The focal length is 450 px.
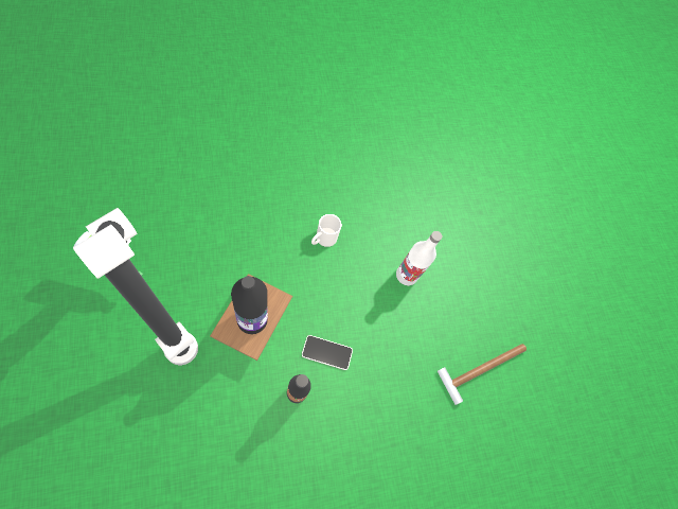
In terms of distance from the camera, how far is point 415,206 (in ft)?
5.438

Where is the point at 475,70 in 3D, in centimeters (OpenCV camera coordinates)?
(59.6, -80.4, 198.8)

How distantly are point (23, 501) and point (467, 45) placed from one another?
226.5 cm

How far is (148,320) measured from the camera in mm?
1053

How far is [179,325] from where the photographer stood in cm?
122.5

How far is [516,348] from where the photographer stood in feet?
4.803

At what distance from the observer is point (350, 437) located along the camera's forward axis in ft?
4.281

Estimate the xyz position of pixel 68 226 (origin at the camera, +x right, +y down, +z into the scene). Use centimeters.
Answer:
(-85.8, -8.9, 144.1)

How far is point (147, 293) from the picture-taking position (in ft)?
3.219

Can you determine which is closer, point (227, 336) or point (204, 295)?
point (227, 336)

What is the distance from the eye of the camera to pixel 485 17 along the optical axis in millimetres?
2143

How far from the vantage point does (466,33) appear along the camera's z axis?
207.8 centimetres

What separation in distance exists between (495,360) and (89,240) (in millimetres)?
1184

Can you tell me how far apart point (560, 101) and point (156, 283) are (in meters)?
1.808

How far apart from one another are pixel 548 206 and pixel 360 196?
0.732 metres

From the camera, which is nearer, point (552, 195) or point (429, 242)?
point (429, 242)

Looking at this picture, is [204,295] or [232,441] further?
[204,295]
